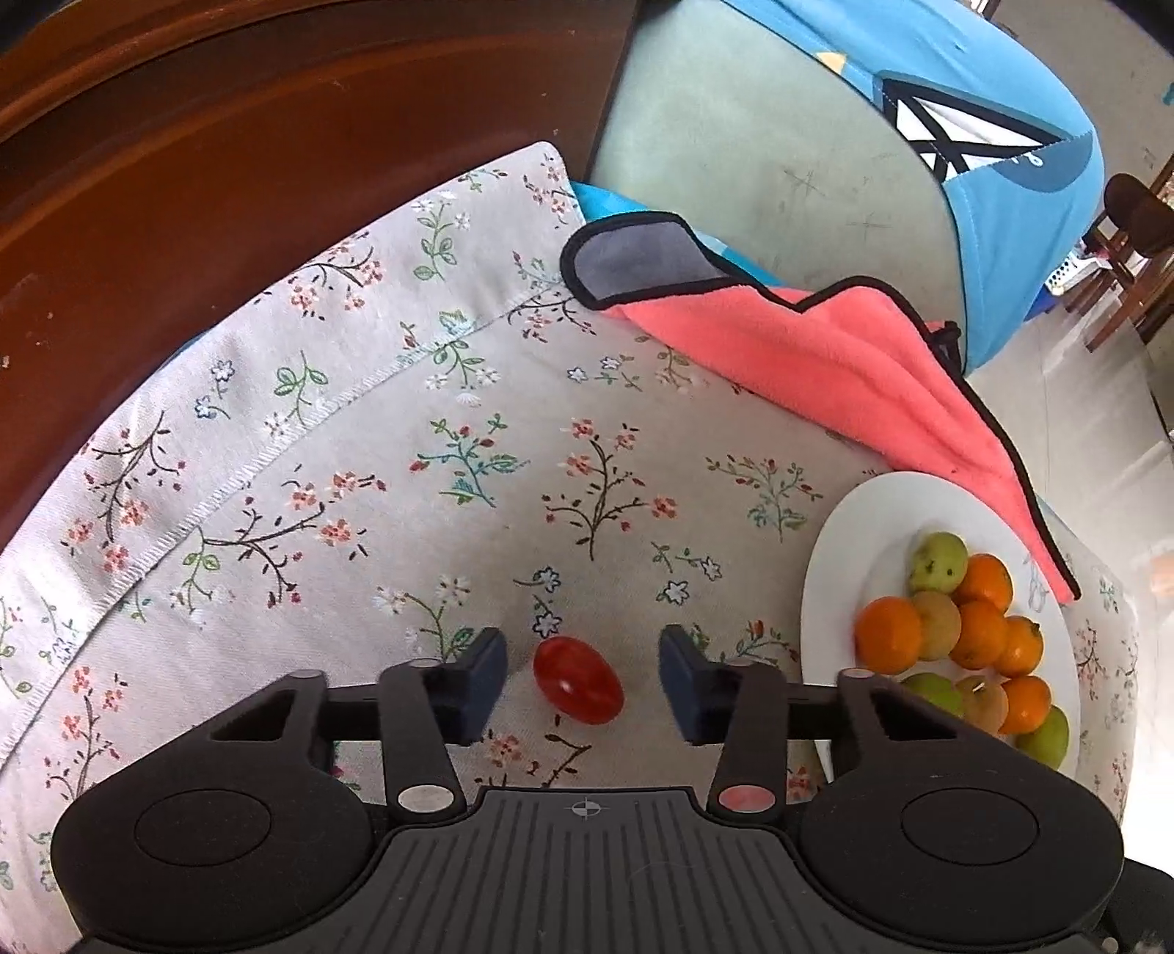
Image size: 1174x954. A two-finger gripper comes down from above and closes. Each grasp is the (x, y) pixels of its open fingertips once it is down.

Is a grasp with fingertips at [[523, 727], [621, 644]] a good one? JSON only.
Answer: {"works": true}

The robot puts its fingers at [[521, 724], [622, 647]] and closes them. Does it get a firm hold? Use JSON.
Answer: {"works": true}

